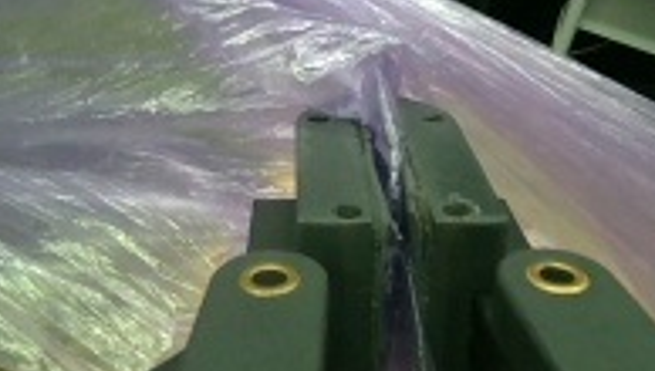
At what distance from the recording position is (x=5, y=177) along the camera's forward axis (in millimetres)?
95

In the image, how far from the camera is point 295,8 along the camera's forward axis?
0.096 meters

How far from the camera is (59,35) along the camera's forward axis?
102 millimetres

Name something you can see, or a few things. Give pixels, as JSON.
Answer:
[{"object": "purple bag", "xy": [102, 139]}]

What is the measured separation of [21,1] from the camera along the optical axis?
102 mm

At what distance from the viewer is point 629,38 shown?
1814 millimetres

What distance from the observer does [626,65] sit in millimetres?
2043
